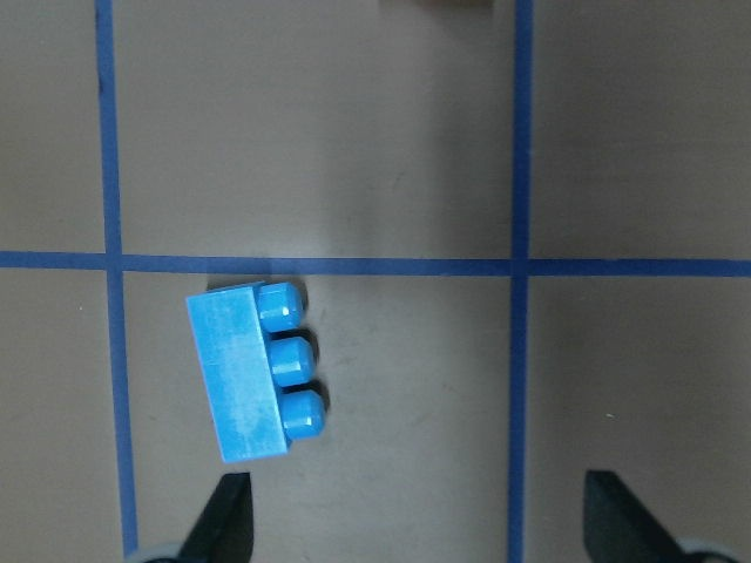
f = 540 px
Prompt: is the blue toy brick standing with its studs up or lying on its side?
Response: lying on its side

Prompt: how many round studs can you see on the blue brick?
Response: there are three studs showing.

Prompt: For the blue brick seen at (241, 377), is its width over 5 in? True or false?
Response: False

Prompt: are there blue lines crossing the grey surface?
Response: yes, blue lines cross the surface in a grid.

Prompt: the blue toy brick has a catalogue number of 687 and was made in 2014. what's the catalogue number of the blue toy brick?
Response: 687

